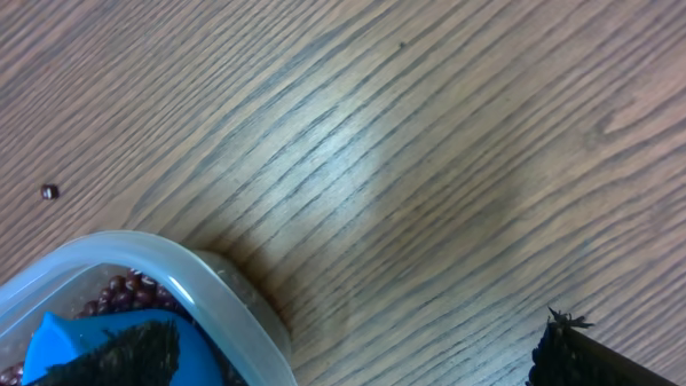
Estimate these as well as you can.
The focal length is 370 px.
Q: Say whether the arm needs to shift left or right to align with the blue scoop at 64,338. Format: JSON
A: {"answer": "left"}
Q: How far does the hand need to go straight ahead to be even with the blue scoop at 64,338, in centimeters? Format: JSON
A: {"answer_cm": 2.1}
